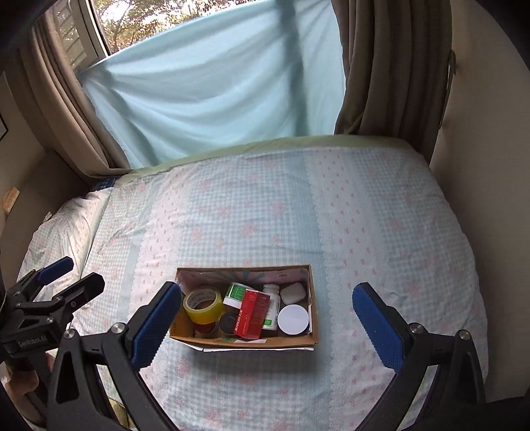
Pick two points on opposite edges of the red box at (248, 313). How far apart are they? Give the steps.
True span ≈ 5.4 cm
Edges: (239, 311), (264, 318)
Span in pixels = √((264 - 239)² + (318 - 311)²) = 26 px
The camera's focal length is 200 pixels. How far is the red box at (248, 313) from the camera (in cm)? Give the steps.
Depth = focal length · true span / span in pixels = 200 · 5.4 / 26 = 41.5 cm
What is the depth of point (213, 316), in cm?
41.9
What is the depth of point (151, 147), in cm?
102.7
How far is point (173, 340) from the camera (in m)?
0.447
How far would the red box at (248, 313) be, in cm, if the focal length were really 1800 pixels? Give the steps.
Depth = focal length · true span / span in pixels = 1800 · 5.4 / 26 = 373.8 cm
